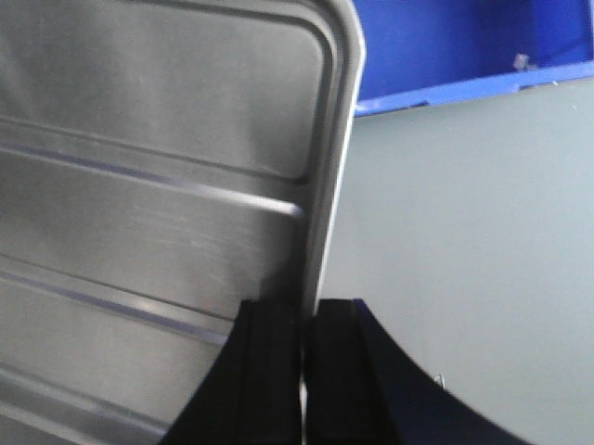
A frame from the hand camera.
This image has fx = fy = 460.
> Distance, the spot at <281, 416> to the spot at <143, 275>, in centimeters?
approx. 6.3 cm
> Quick one: depth of the spot at <281, 416>, in centimeters?
approx. 7.4 cm
> Estimate depth: the spot at <117, 73>. (Unit: centimeters)
approx. 11.1 cm
